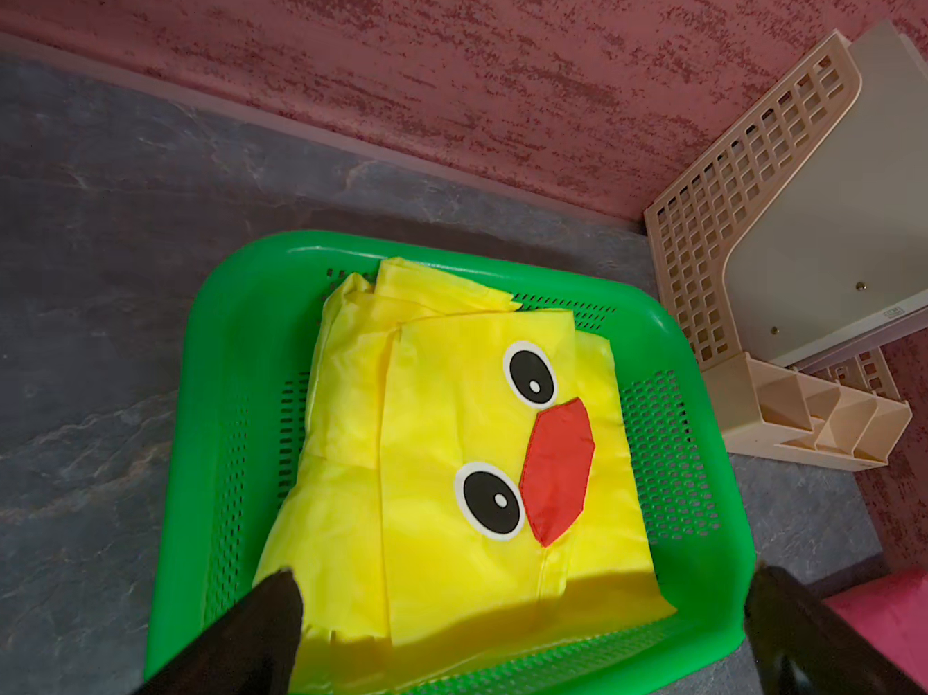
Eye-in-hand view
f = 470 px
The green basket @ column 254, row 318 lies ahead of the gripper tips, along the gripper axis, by 183 millimeters.
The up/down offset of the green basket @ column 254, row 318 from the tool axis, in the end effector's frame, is 30 millimeters down.
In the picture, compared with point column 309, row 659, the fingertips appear higher.
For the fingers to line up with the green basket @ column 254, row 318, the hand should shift 157 millimeters left.
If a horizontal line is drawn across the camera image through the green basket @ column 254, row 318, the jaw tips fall below it.
